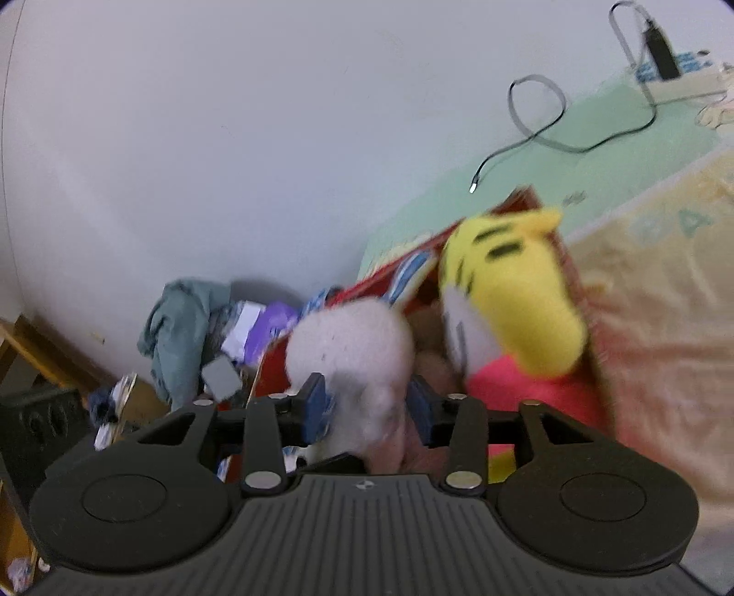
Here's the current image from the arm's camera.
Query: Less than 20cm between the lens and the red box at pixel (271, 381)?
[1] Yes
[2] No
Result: 2
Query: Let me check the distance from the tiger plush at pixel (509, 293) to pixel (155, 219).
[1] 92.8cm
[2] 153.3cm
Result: 1
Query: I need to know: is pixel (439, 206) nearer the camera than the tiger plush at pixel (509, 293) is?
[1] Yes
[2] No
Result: 2
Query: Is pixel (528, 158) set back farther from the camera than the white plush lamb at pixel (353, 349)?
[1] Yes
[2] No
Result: 1
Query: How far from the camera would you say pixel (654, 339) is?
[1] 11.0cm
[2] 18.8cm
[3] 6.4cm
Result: 2
